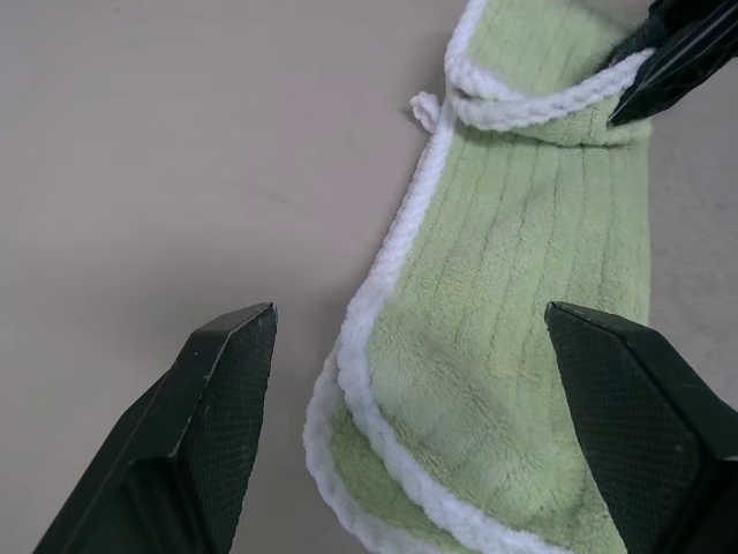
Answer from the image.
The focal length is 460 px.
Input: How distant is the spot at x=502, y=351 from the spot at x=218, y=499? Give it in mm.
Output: 120 millimeters
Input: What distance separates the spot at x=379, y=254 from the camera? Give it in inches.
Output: 7.3 inches
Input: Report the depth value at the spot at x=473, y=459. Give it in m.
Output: 0.130 meters
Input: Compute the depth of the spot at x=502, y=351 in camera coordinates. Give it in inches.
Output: 6.4 inches
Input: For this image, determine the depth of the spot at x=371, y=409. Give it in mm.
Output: 137 millimeters
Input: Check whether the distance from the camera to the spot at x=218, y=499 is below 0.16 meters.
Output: yes
